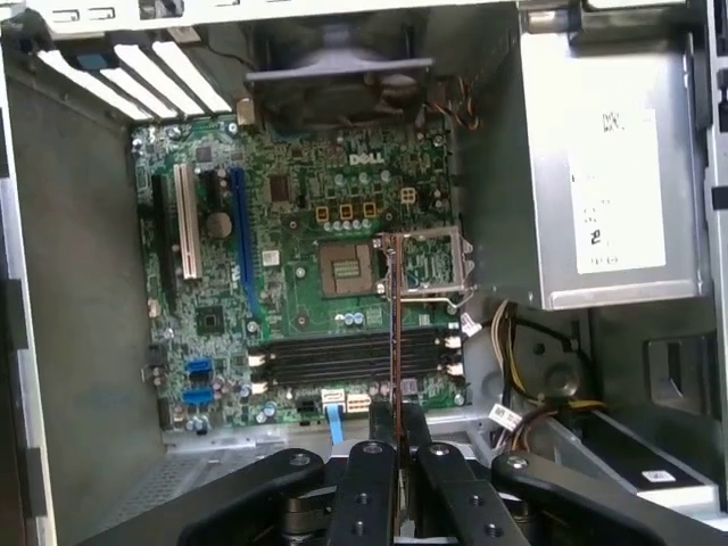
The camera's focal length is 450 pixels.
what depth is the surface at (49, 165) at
25.7 centimeters
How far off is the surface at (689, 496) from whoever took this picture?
21.4 centimeters
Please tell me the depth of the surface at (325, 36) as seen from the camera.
20.6 centimeters
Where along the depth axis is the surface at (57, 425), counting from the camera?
24.4 centimeters
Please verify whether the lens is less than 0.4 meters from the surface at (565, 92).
yes
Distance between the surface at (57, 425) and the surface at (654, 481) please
31.5 centimeters
